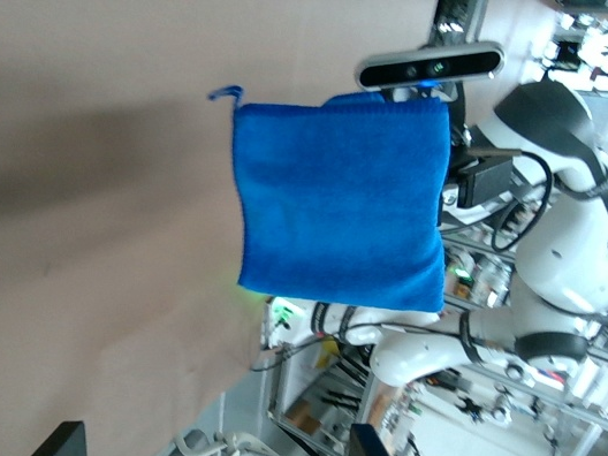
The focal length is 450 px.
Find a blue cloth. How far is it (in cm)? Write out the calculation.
Position in the image: (340, 179)
Endpoints: (238, 194), (438, 204)
Span in pixels = √((438 - 238)² + (204 - 194)²) = 200 px
True span ≈ 13.5 cm
Distance from the camera = focal length × true span / span in pixels = 450 × 13.5 / 200 = 30.4 cm
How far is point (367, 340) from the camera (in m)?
1.051
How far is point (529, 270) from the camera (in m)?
0.666
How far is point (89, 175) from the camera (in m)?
0.599
